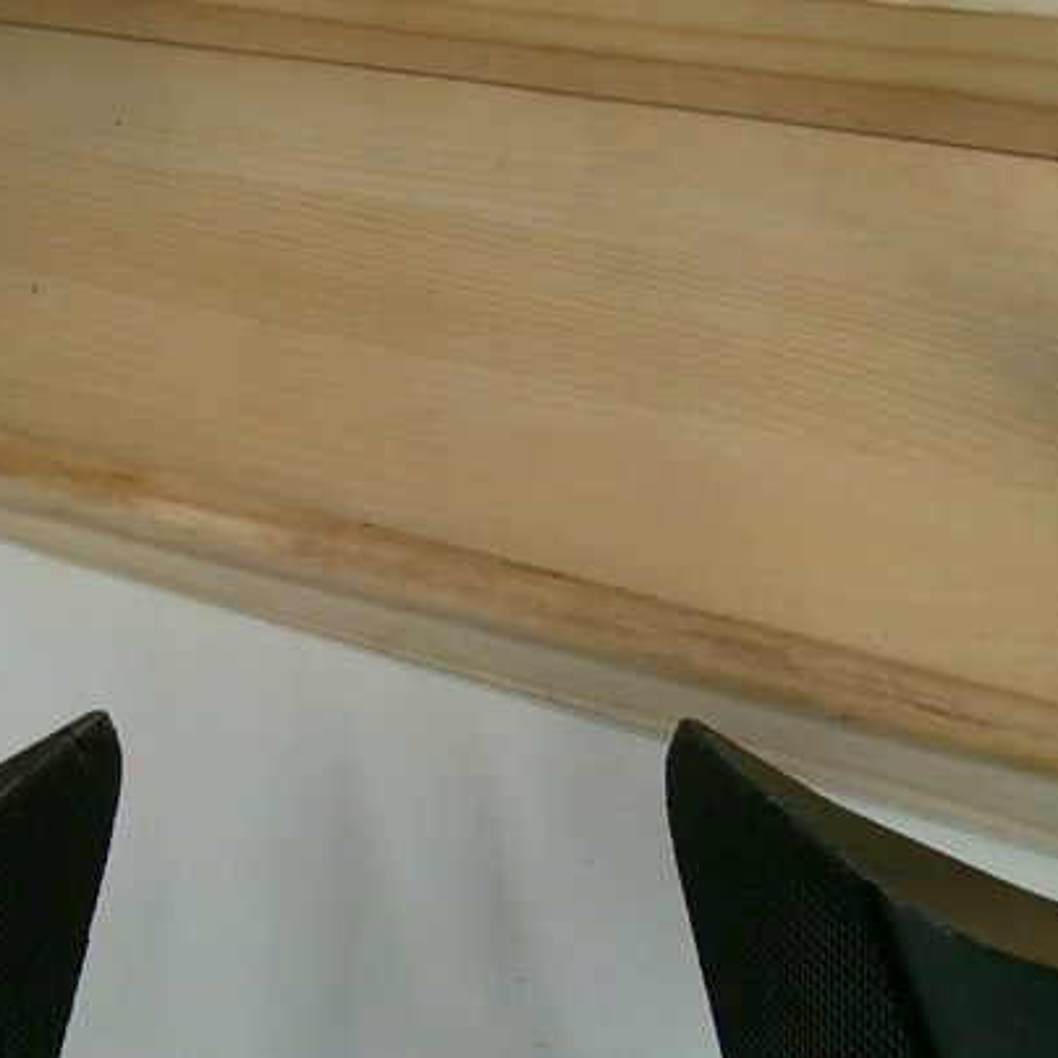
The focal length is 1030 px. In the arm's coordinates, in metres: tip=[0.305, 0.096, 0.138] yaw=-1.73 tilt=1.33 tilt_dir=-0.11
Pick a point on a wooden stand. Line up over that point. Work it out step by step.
Wooden stand: at (590, 394)
Going straight down, the gripper lands at: (486, 908)
Gap right in the image ≈ 0.037 m
Gap up in the image ≈ 0.151 m
Image right, in the arm's axes = (cos(yaw), sin(yaw)) = (cos(-1.73), sin(-1.73)) = (-0.159, -0.987)
Image up, in the arm's axes = (-sin(yaw), cos(yaw)) = (0.987, -0.159)
Move = gap right × image right + gap up × image up = 0.037 × (-0.159, -0.987) + 0.151 × (0.987, -0.159) = (0.143, -0.061) m
Goal = tip + move = (0.305, 0.096) + (0.143, -0.061) = (0.448, 0.035) m
Distance to move = √(0.143² + (-0.061)²) = 0.155 m
Lined up before moving (within 0.02 m)? 0.155 ≥ 0.02, so no
